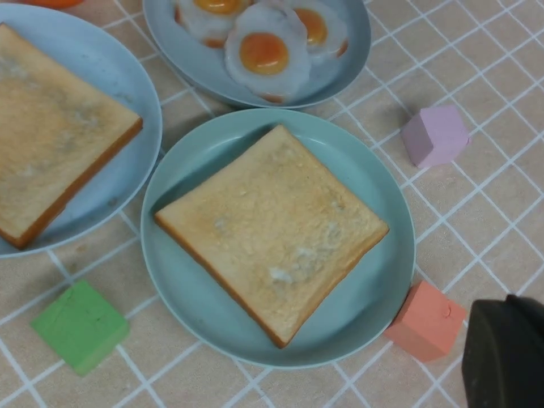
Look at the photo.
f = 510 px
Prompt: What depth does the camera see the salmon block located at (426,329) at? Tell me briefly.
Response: Along the camera's viewing axis, the salmon block located at (426,329) is 0.313 m out.

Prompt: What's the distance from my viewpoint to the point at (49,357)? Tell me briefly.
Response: Looking through the camera, the point at (49,357) is about 0.297 m away.

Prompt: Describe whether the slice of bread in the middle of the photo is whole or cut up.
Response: The slice of bread is whole.

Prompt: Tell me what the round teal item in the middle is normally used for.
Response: serving food

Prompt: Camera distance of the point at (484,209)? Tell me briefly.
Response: From the lens, the point at (484,209) is about 0.404 m away.

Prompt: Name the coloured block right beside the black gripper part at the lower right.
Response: the salmon block

